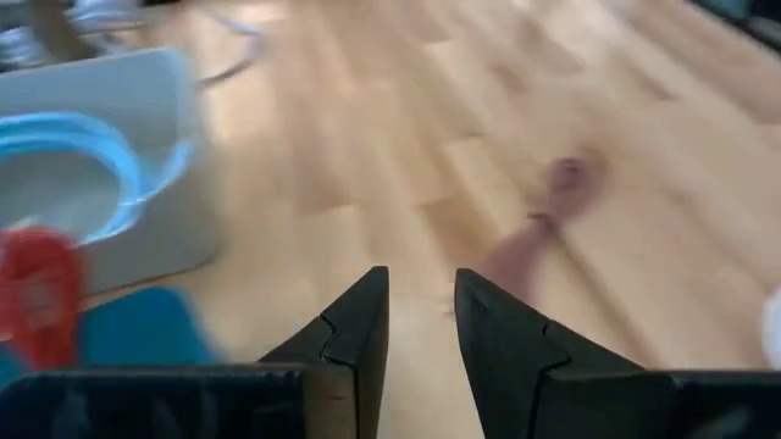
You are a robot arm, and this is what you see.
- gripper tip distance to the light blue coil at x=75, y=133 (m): 0.31
